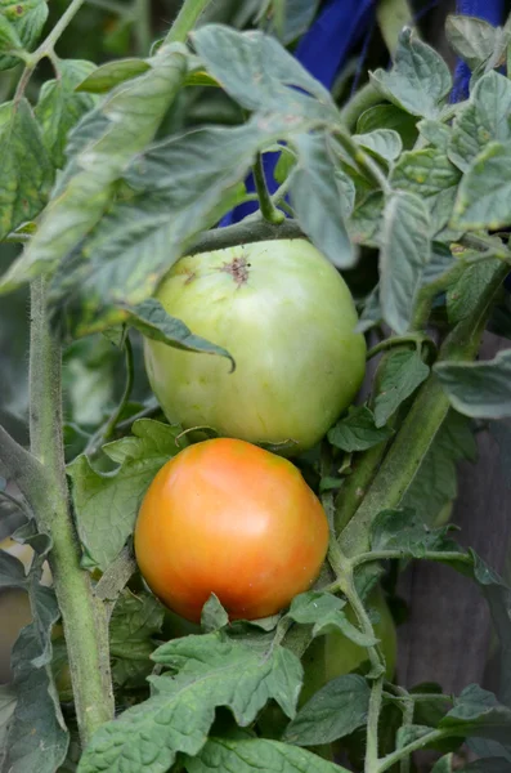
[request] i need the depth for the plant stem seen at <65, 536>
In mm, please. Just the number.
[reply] 465
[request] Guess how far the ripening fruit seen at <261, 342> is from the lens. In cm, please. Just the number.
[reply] 48.0
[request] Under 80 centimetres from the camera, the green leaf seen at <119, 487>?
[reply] Yes
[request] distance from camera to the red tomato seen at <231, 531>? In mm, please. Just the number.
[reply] 459
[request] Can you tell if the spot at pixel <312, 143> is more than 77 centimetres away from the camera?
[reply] No
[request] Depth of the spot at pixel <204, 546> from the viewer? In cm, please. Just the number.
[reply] 45.9
